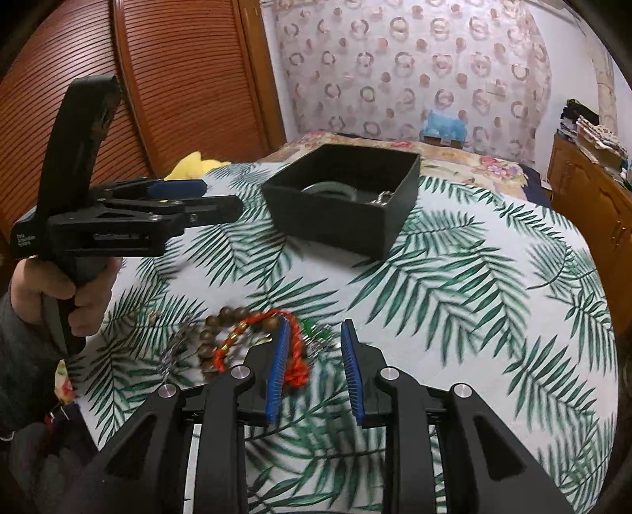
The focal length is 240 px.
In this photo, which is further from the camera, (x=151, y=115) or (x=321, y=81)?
(x=321, y=81)

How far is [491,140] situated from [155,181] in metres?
2.147

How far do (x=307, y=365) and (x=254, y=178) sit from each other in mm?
334

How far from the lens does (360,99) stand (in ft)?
5.545

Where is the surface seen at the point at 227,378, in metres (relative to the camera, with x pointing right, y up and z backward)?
(-0.029, -0.037, -0.071)

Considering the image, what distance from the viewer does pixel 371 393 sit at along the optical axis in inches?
2.88

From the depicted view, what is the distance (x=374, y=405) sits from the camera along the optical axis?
6.8 centimetres

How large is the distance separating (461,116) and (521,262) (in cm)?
193.9

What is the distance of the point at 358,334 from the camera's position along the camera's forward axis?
0.537 ft

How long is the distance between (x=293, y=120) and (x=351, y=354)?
2529mm

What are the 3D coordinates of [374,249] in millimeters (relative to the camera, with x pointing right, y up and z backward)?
(51, 15, -202)

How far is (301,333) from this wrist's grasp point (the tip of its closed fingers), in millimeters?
44

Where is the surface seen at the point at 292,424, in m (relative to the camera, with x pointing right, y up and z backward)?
(-0.014, -0.096, -0.126)

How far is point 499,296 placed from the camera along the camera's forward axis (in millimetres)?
158

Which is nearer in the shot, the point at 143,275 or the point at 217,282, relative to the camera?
the point at 217,282

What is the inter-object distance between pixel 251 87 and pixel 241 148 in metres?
0.383

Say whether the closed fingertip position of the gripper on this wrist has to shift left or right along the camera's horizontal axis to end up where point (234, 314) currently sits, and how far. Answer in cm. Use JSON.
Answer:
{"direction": "left", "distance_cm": 6.4}

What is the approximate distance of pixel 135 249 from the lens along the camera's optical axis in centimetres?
11.2

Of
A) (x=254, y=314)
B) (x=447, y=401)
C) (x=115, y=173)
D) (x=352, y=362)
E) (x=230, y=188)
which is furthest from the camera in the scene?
(x=115, y=173)

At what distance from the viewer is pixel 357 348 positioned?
0.097m

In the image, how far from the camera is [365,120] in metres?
1.818

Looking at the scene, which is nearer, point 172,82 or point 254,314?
point 254,314

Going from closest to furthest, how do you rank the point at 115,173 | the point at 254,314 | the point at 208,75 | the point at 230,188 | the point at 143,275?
1. the point at 254,314
2. the point at 143,275
3. the point at 230,188
4. the point at 115,173
5. the point at 208,75

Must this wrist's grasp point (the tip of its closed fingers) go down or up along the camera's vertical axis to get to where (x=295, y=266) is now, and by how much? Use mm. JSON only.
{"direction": "up", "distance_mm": 37}

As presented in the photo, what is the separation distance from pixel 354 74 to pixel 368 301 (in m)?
2.142

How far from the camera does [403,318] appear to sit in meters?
0.166

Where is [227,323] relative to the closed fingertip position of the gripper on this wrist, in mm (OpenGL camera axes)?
(-70, -8, -53)
